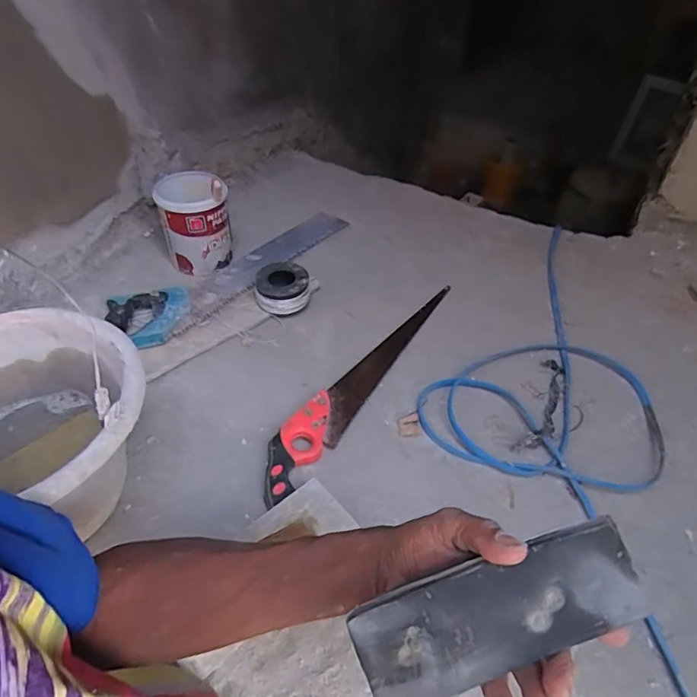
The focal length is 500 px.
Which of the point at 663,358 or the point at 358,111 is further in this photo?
the point at 358,111

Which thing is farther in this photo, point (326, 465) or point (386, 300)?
point (386, 300)

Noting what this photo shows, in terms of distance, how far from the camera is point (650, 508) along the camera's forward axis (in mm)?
586

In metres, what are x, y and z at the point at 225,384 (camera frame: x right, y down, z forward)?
(-0.168, 0.049, 0.688)

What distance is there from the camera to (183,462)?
0.602 metres

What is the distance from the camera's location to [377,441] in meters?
0.629

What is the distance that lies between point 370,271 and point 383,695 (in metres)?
0.694

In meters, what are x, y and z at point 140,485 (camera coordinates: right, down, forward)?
(-0.238, 0.157, 0.576)

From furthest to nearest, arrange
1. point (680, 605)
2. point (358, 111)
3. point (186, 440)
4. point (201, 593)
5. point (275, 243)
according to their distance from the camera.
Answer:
point (358, 111) → point (275, 243) → point (186, 440) → point (680, 605) → point (201, 593)

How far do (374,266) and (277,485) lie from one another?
0.474 meters

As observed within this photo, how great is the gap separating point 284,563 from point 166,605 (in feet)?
0.264

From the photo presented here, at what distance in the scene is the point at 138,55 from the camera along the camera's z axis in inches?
30.03

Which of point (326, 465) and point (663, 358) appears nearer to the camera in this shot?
point (326, 465)

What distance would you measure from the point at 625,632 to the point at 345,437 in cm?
34.5

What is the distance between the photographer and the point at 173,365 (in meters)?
0.698

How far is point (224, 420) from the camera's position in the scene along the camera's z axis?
64.8cm

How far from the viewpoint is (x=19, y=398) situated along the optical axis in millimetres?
570

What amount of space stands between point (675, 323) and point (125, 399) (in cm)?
83.8

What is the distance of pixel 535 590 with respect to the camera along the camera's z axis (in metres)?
0.281

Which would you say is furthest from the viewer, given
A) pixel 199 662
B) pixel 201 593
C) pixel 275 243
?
pixel 275 243

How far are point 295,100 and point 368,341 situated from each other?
0.740 metres

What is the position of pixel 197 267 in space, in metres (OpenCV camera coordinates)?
(-0.251, -0.135, 0.838)

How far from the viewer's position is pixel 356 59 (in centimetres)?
137.0
